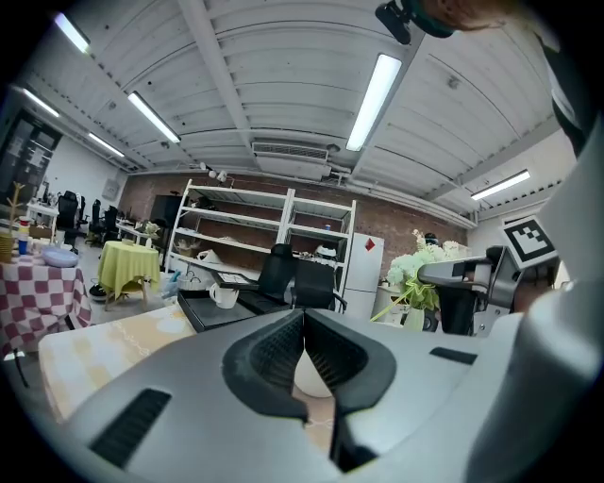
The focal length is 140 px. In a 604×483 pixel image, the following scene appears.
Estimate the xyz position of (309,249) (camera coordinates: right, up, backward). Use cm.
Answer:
(12.1, -15.4, -254.0)

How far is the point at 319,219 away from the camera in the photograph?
2677 mm

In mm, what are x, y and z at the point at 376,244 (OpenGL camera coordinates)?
(1129, -59, -2037)

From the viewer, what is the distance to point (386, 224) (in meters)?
2.724

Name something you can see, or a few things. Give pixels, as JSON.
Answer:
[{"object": "cup", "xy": [311, 377]}]

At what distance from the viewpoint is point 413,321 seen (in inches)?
11.85

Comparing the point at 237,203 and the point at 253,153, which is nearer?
the point at 253,153

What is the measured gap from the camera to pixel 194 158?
2.820 m

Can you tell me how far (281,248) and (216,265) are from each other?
1.181m

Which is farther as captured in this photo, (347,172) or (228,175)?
(228,175)

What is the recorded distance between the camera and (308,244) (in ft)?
8.368

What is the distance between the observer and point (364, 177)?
2.748 m

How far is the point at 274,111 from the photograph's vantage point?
158.1cm

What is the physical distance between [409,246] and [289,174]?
9.681 feet

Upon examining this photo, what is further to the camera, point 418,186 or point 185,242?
point 418,186

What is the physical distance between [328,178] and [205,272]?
295.7 cm

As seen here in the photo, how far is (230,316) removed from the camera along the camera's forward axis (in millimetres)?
358

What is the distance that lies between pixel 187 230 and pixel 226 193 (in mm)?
926
